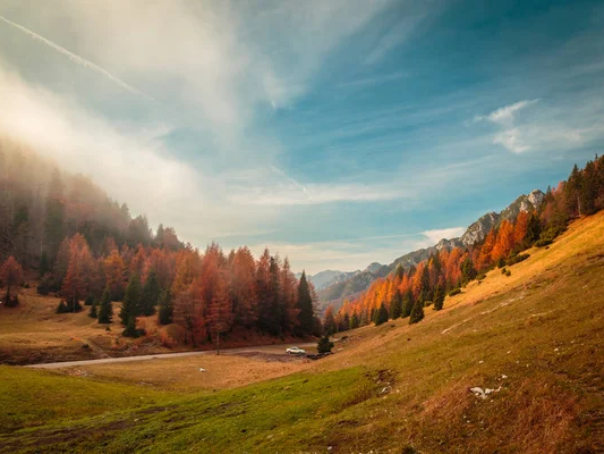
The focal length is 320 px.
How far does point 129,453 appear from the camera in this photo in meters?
20.6

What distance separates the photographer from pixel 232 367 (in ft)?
206

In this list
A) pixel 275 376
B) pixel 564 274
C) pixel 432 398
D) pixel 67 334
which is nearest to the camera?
pixel 432 398

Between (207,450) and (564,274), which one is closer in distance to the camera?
(207,450)

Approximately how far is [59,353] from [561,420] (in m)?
76.5

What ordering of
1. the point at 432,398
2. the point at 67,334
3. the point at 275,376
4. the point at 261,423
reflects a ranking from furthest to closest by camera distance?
the point at 67,334, the point at 275,376, the point at 261,423, the point at 432,398

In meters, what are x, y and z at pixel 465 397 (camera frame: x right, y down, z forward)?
(7.31, 7.69, 14.86)

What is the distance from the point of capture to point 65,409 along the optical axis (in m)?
31.9

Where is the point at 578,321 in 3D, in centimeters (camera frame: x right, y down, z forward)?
(1667, 573, 2025)

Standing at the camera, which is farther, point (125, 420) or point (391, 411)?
point (125, 420)

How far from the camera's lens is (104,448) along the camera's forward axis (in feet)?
70.9

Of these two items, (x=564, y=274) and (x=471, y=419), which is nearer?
(x=471, y=419)

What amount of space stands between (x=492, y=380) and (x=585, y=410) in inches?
176

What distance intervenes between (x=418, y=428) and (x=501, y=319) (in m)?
21.4

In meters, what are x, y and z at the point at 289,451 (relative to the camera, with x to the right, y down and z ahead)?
(-0.63, 10.74, 15.47)

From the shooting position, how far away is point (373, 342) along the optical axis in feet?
175

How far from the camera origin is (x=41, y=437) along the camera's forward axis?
24382mm

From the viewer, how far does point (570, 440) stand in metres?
10.1

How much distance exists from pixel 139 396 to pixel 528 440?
40.4m

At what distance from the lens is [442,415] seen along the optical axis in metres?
14.2

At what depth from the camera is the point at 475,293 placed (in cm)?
6083

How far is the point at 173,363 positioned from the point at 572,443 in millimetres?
64898

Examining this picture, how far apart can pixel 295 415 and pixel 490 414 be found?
12.5 meters
